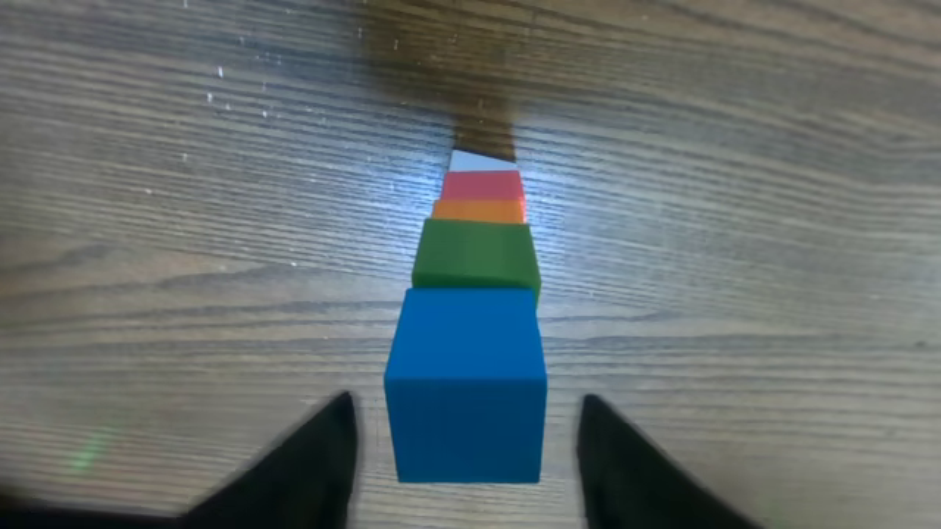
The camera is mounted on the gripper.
Query: Work out how far the gripper fingertips are from the orange cube seen at <502, 212>.
Result: Roughly 53 mm.
Query: The green cube seen at <475, 254> is the target. How far do I shift sideways and vertically to align?
Result: Right: 1 mm and up: 26 mm.
Query: How do I reposition the tool tip sideways and up or down so it's aimed at the blue cube seen at <465, 369>?
Result: Left: 1 mm and up: 23 mm.
